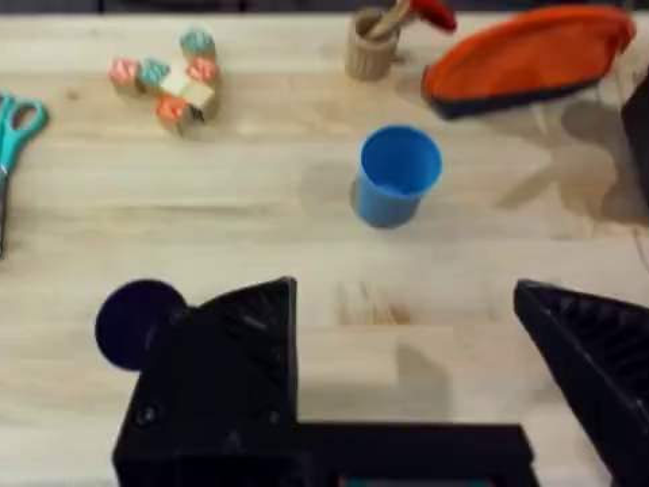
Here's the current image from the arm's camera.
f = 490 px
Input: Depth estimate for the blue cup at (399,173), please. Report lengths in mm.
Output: 532 millimeters
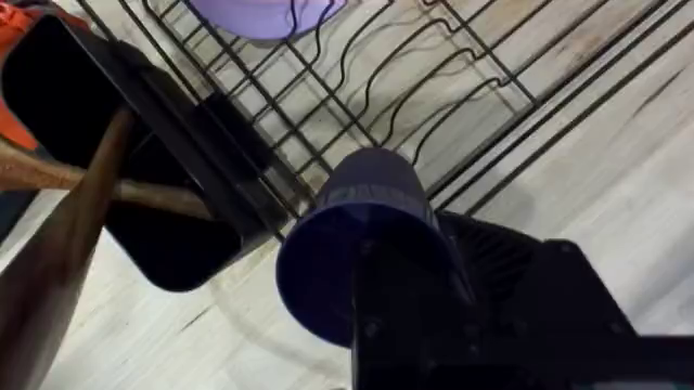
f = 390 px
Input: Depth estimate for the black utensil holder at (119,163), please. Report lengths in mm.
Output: 199 millimeters
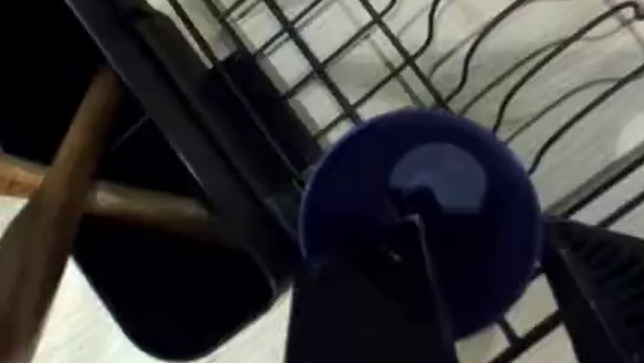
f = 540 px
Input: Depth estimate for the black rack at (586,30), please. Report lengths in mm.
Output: 281 millimeters
